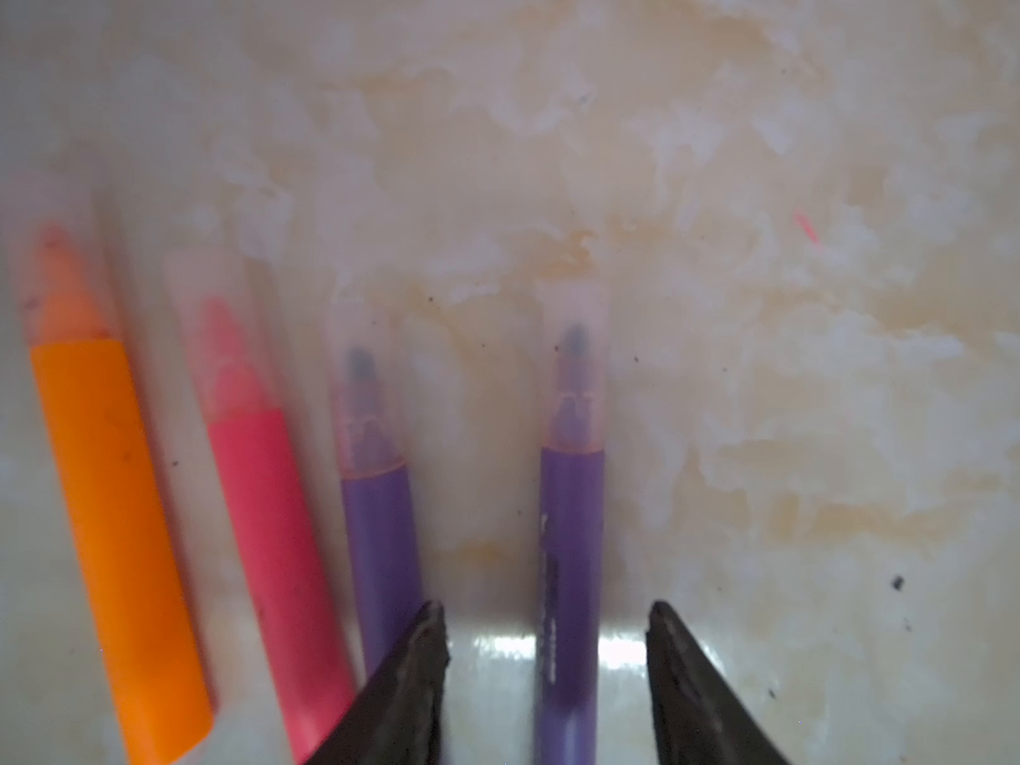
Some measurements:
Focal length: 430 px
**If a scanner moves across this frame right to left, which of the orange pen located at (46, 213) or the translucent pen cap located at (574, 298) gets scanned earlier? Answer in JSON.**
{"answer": "the translucent pen cap"}

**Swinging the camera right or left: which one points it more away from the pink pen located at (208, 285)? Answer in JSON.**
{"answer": "right"}

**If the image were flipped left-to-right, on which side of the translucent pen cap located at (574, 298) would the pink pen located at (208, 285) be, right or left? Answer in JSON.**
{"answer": "right"}

